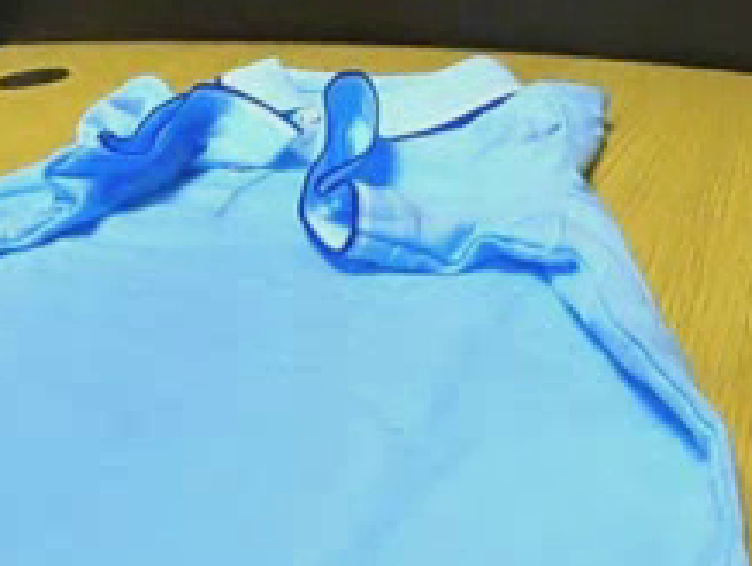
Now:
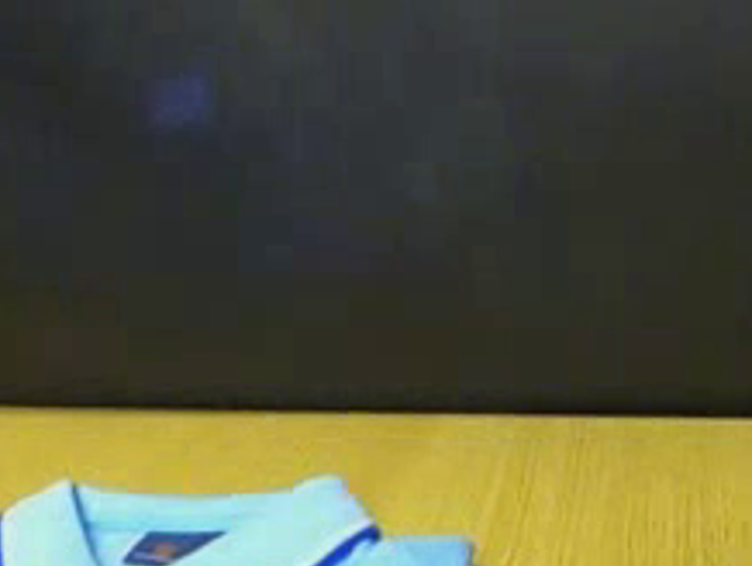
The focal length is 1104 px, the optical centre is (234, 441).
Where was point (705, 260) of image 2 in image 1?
out of view
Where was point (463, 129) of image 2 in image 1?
out of view
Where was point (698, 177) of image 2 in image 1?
out of view
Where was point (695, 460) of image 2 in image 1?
out of view
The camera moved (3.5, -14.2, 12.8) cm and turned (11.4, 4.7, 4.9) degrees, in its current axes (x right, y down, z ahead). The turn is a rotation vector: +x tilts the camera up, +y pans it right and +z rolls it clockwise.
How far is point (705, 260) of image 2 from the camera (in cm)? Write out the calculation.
Match in image 1: out of view, so can't triangulate
Estimated depth ≈ 53.7 cm
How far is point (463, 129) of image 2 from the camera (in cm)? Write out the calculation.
Match in image 1: out of view, so can't triangulate
Estimated depth ≈ 54.2 cm
